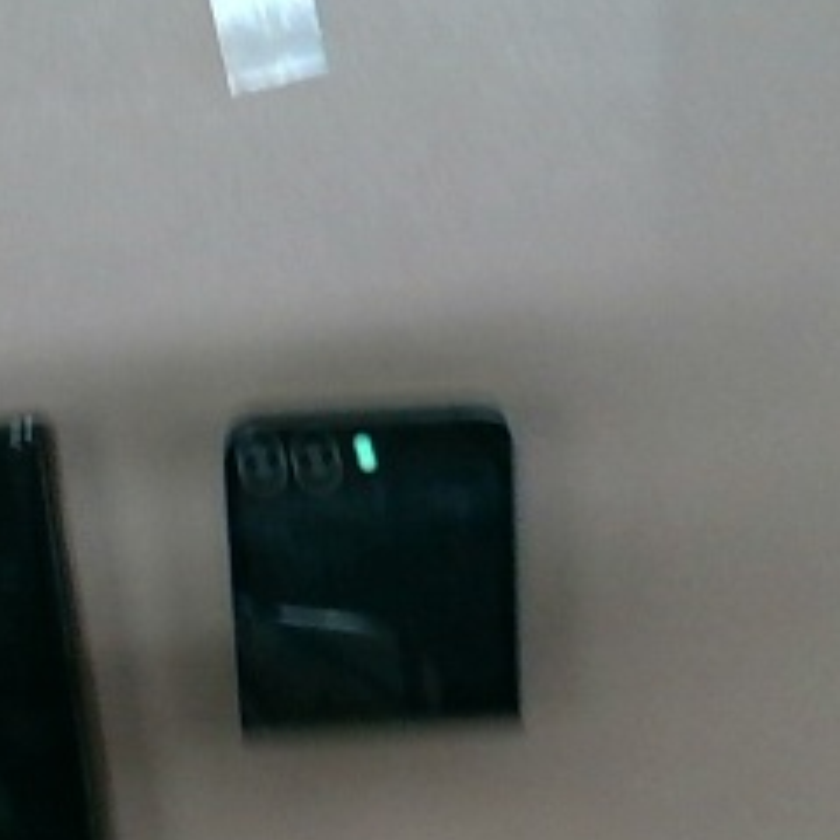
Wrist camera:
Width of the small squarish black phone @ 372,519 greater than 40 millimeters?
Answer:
yes
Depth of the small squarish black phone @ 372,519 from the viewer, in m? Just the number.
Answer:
0.327
